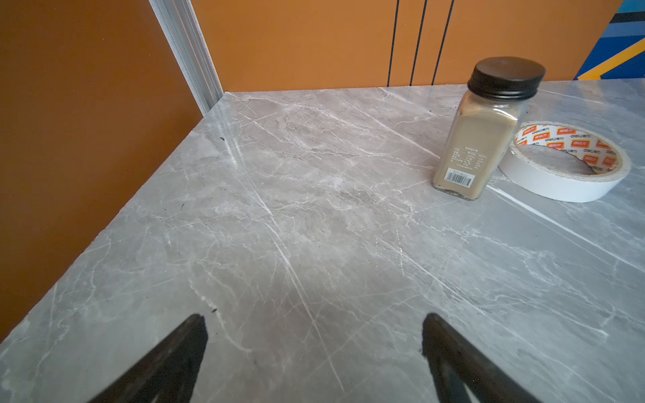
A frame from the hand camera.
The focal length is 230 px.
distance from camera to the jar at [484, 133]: 0.175m
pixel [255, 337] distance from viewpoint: 0.164m
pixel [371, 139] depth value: 0.306m
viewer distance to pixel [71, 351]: 0.172m
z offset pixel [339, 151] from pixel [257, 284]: 0.105m
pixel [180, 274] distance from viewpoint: 0.204m
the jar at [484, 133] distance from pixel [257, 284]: 0.215m
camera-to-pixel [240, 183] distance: 0.276m
